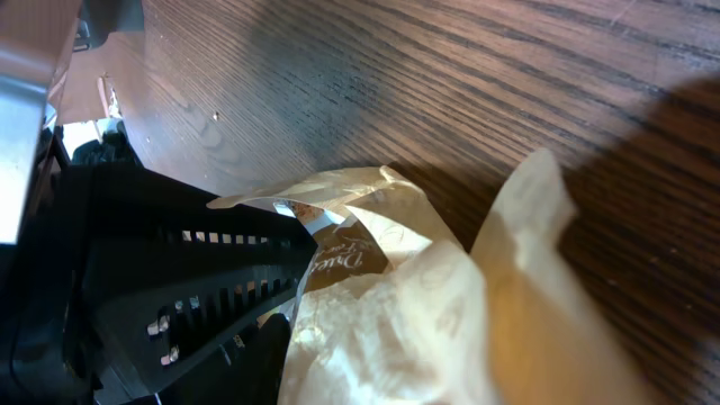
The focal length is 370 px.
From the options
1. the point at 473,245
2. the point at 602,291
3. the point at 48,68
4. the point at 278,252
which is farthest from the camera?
the point at 278,252

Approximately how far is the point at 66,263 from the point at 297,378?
2.70 inches

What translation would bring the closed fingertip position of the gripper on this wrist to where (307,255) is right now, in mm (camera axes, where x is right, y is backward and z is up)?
(-18, -43, 14)

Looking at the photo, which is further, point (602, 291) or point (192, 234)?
point (192, 234)

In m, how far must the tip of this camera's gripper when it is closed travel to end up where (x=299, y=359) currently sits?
0.023

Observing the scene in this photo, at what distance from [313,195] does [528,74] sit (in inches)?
2.96

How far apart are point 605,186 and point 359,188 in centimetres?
6.9

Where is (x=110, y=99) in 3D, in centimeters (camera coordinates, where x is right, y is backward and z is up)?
(-49.3, -72.5, 20.3)

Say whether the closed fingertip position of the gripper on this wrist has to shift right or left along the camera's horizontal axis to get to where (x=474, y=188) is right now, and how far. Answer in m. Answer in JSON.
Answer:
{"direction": "right", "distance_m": 0.035}

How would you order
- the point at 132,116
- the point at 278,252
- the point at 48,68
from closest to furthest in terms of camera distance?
the point at 48,68 → the point at 278,252 → the point at 132,116

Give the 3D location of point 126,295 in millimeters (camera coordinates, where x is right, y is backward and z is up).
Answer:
(-60, -95, -25)

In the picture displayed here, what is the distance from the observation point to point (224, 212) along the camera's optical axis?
131 millimetres

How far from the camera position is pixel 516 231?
0.098 m

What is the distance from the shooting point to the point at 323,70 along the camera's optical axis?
14.6cm

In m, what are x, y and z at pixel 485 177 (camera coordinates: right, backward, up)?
(0.036, -0.103, 0.007)

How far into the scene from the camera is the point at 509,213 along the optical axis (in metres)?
0.099

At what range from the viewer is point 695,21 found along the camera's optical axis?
2.39 inches

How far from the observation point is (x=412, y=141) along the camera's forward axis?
0.121 metres

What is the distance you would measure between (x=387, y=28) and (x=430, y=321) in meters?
0.088

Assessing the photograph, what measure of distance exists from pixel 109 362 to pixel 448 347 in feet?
0.329

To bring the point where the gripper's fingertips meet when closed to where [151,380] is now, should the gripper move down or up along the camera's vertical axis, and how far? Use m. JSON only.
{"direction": "down", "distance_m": 0.025}

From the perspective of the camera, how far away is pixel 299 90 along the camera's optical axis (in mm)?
165

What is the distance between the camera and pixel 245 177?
0.256m

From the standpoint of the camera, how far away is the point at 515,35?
0.084m

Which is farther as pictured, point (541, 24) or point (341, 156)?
point (341, 156)

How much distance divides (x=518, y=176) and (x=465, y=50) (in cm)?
3.6

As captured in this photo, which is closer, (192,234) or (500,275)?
(500,275)
